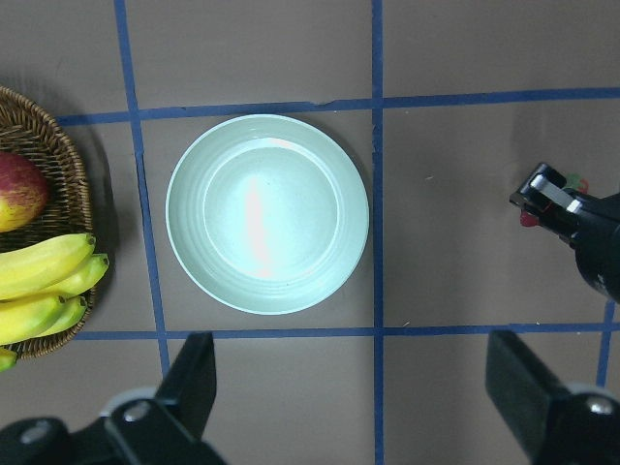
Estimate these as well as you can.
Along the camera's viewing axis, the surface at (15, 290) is 15 inches out.
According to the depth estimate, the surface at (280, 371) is 20 inches from the camera.
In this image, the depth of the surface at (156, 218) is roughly 18 inches.
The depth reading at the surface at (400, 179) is 18 inches.
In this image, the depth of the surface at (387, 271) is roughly 19 inches.
